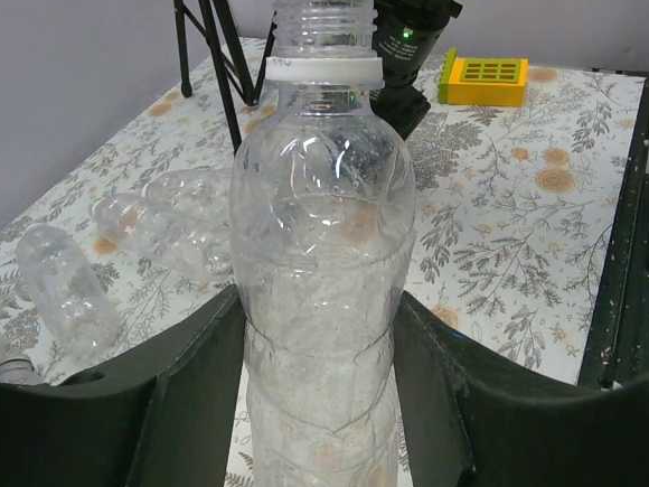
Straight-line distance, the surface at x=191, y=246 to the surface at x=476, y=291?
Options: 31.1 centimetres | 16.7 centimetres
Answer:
31.1 centimetres
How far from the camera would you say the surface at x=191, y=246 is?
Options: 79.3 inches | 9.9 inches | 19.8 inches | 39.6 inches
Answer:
19.8 inches
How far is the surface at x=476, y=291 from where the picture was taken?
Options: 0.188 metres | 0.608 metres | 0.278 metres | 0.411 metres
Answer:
0.411 metres
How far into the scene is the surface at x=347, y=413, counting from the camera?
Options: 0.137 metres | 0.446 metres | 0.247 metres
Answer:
0.137 metres
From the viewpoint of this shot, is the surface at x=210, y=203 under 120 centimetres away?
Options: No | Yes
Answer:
Yes
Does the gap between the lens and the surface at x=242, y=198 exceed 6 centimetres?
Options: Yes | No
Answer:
Yes
